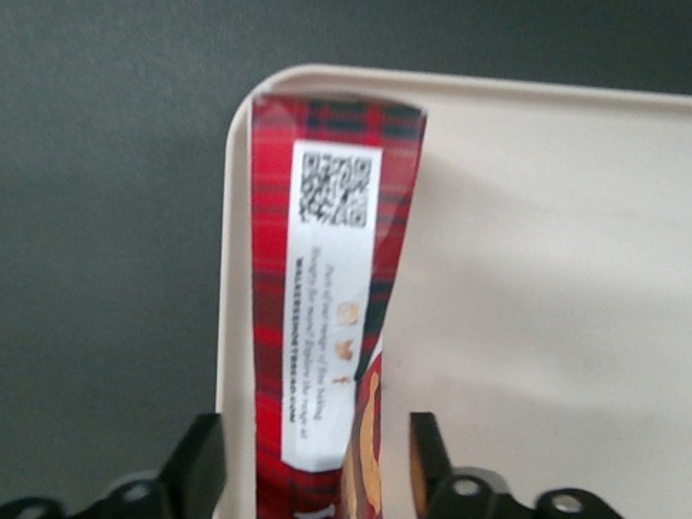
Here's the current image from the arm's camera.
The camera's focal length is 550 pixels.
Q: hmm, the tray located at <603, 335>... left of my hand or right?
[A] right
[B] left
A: A
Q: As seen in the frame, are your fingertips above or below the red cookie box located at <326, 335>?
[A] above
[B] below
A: B
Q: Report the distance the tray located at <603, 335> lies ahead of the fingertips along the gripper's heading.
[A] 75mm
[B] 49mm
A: A
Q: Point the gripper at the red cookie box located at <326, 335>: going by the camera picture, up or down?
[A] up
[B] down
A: A
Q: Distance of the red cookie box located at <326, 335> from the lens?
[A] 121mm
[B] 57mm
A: A
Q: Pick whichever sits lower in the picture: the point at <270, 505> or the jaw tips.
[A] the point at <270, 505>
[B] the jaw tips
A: A
